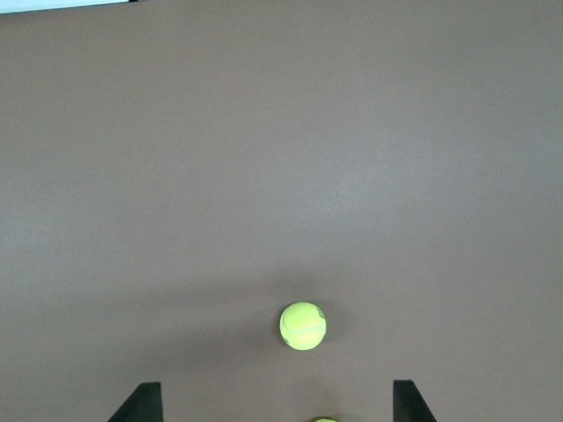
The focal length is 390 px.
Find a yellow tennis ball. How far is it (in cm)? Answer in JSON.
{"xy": [302, 324], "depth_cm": 54.1}
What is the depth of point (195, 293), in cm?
59.5
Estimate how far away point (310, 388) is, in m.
0.604
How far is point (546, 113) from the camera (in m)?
0.593
